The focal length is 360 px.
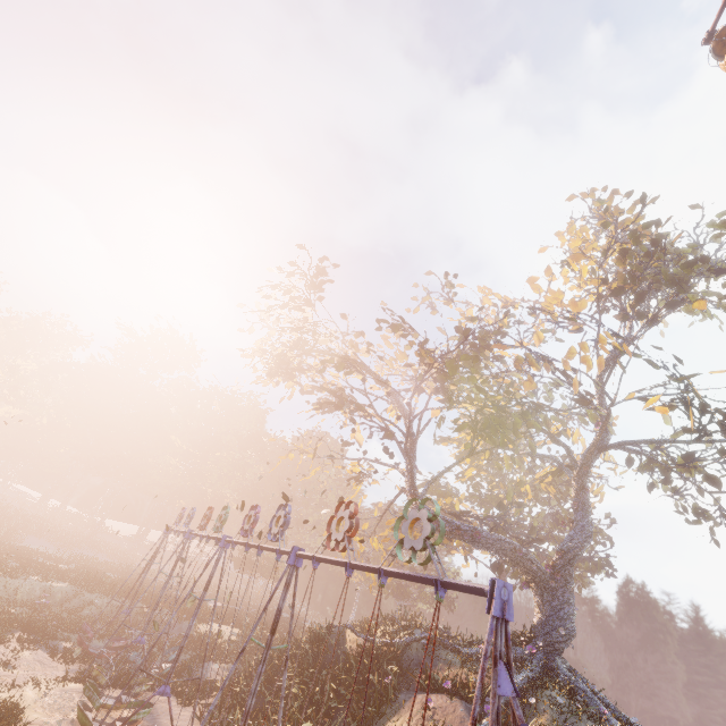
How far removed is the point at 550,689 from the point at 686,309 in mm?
23789

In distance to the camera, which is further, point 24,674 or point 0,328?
point 0,328

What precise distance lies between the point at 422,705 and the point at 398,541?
36.4ft

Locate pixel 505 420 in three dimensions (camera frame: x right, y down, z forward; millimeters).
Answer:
(8034, 3233, 20484)

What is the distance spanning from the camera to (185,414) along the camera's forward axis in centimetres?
7375

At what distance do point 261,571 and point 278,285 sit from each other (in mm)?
35983

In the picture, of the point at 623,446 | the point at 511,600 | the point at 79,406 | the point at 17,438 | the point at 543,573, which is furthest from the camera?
the point at 79,406

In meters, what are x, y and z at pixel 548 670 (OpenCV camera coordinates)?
(8.03, 13.33, 15.71)

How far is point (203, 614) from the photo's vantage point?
27.9 m

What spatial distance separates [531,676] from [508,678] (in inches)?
624

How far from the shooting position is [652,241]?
835 inches

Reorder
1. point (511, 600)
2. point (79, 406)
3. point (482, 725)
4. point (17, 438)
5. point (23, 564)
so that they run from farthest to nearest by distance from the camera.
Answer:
point (79, 406) → point (17, 438) → point (23, 564) → point (482, 725) → point (511, 600)

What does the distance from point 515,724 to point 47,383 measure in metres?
76.0

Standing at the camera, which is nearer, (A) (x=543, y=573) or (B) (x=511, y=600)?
(B) (x=511, y=600)

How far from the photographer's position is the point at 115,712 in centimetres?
1379

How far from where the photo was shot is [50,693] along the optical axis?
43.0 ft

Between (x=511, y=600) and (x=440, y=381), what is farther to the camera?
(x=440, y=381)

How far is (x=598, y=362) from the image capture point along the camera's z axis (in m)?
12.7

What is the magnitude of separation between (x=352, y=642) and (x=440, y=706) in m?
5.01

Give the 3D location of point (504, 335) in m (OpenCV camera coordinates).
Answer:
(9.48, -1.87, 24.38)

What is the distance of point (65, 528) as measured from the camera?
53969mm

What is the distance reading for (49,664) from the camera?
16062 mm

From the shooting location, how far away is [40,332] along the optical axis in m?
59.8
